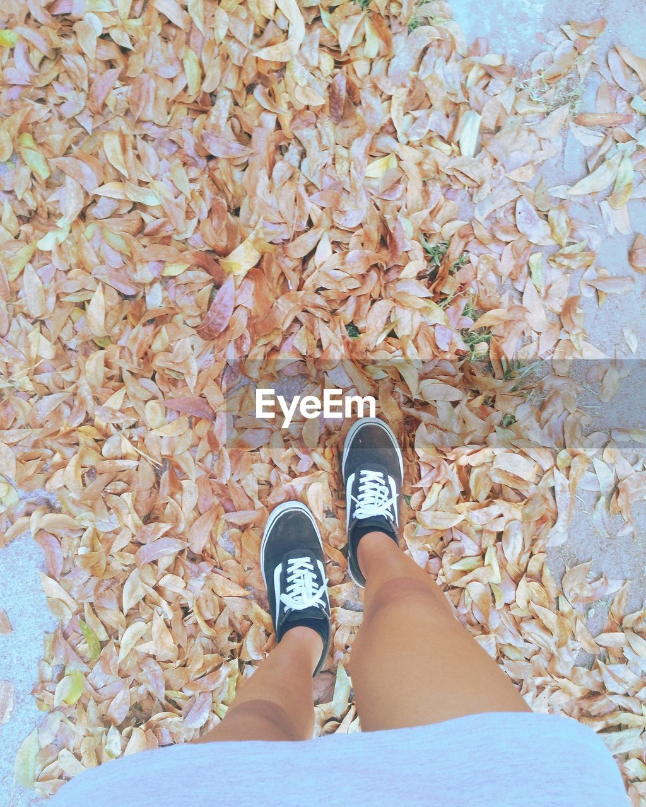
**Question:** What is the depth value of the spot at (x=560, y=333)? Don't use digits.
**Answer:** nine hundred ninety-five millimetres

**Question:** the depth at the black sneaker at (x=296, y=573)? Don't use digits.
**Answer:** nine hundred forty-eight millimetres

**Question:** Could you work out the distance between the spot at (x=553, y=633) and the black sneaker at (x=296, y=573)? Don't use digits.
**Answer:** three hundred ninety-two millimetres

**Question:** distance camera the spot at (x=557, y=134)
Don't use digits.
**Answer:** one thousand six millimetres

**Question:** Quick one: depth of the spot at (x=395, y=46)? Don't use digits.
**Answer:** nine hundred sixty millimetres

